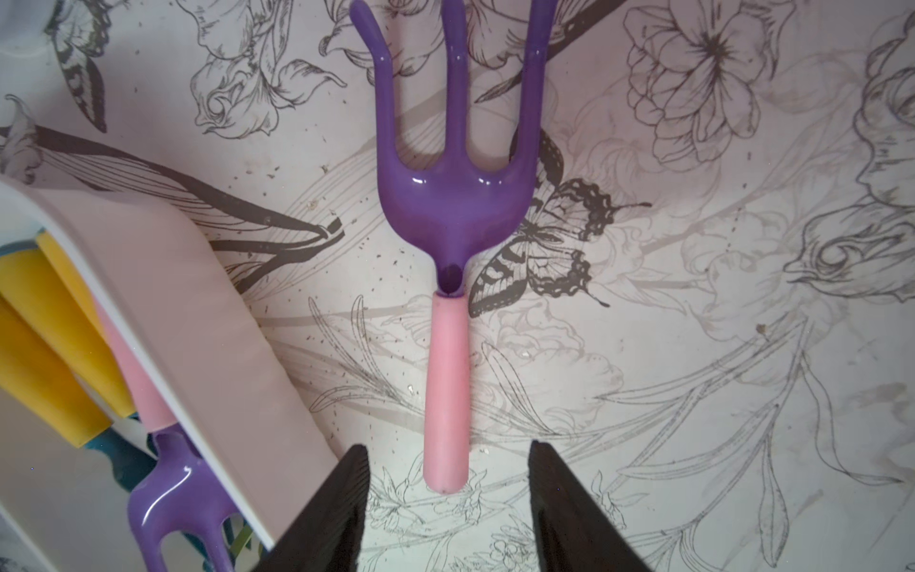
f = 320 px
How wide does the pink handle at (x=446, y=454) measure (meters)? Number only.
0.022
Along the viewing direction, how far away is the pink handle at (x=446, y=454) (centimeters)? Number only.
16.3
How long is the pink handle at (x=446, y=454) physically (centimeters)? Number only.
9.7
